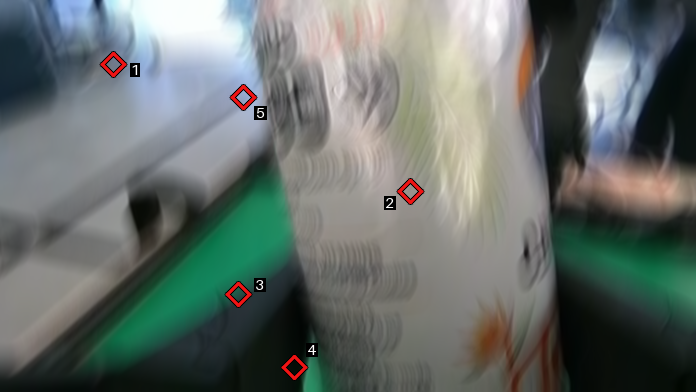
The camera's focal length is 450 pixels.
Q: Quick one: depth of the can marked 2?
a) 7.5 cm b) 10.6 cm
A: a) 7.5 cm
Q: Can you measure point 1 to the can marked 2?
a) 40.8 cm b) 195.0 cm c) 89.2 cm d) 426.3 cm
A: d) 426.3 cm
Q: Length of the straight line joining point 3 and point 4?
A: 1.9 cm
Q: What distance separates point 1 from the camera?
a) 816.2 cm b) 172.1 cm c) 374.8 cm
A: c) 374.8 cm
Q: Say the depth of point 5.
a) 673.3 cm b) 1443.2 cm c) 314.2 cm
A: c) 314.2 cm
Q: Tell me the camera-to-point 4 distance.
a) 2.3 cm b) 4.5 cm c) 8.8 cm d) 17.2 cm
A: c) 8.8 cm
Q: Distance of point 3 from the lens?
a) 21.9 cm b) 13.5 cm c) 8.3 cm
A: c) 8.3 cm
